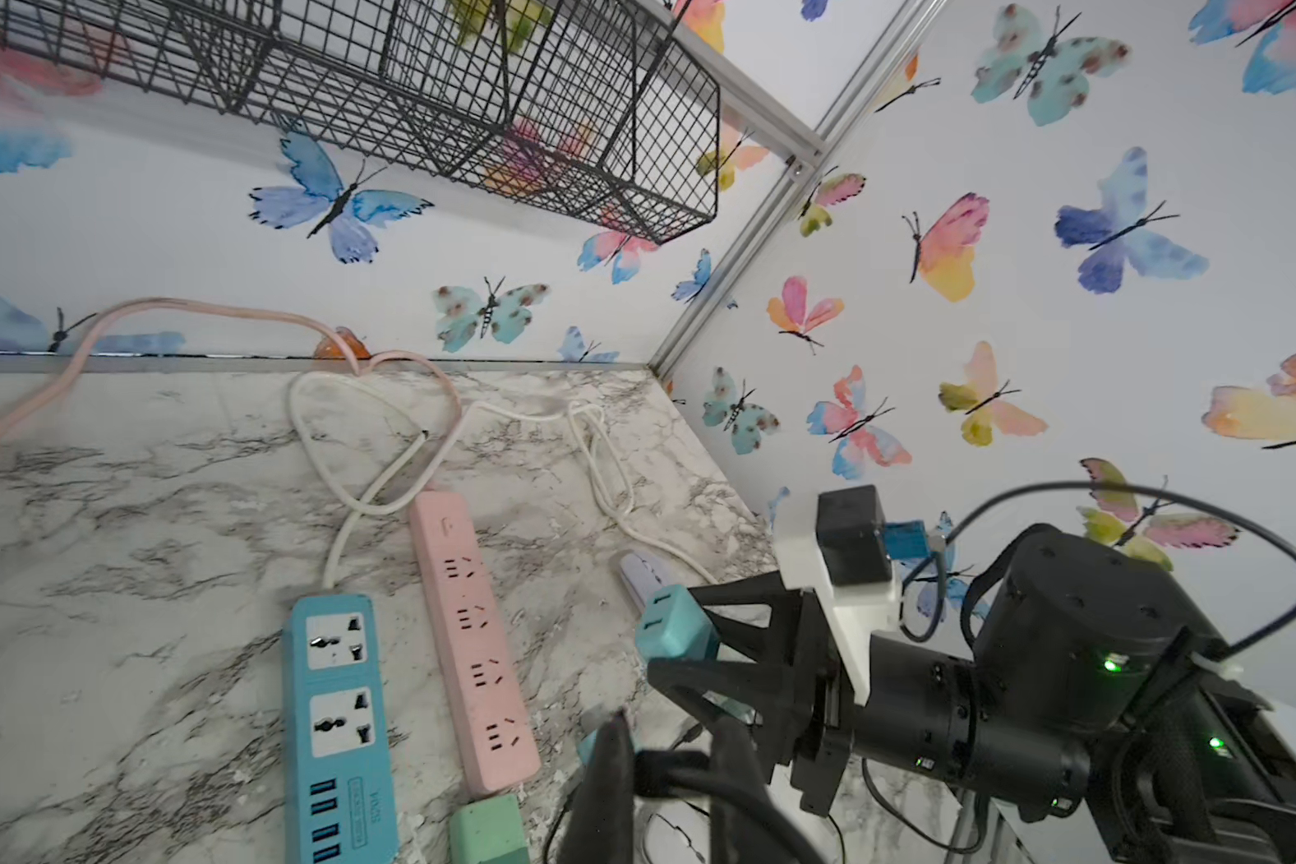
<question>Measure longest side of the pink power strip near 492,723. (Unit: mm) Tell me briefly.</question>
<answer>The real-world length of the pink power strip near 492,723 comes to approximately 227mm.</answer>
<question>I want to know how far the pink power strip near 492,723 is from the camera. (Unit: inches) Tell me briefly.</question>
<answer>The depth of the pink power strip near 492,723 is 15.6in.</answer>
